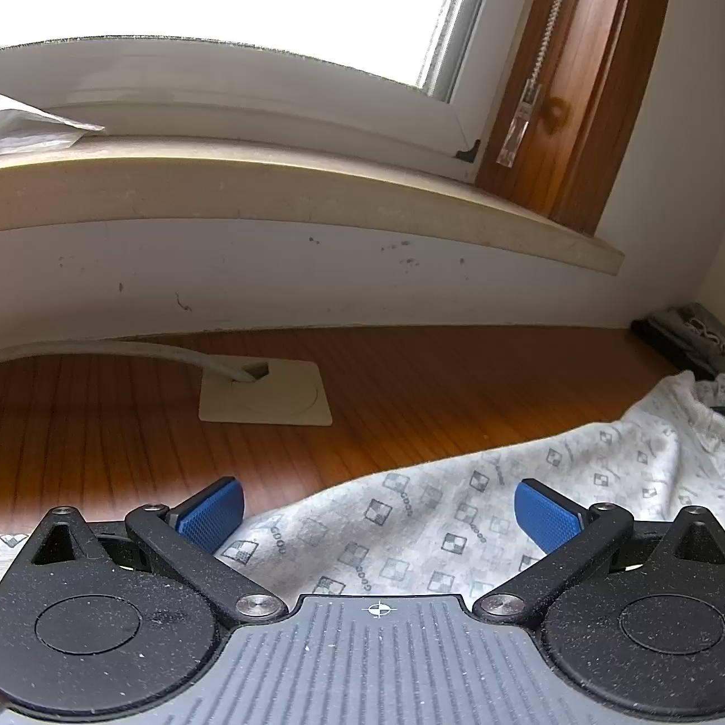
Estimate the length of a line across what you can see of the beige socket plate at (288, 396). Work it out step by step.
Actual size ~ 6.9 cm
Opposite edges: (201, 388), (325, 392)
Size in the image = sqrt((325 - 201)**2 + (392 - 388)**2) = 124 px
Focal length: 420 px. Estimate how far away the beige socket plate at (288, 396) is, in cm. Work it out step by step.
Depth = focal length * actual size / size in the image = 420 * 6.9 / 124 = 23.4 cm
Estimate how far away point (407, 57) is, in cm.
30.9
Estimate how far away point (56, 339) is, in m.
0.191
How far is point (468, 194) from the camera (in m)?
0.283
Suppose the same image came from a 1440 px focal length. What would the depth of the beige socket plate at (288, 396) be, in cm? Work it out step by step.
Depth = focal length * actual size / size in the image = 1440 * 6.9 / 124 = 80.1 cm
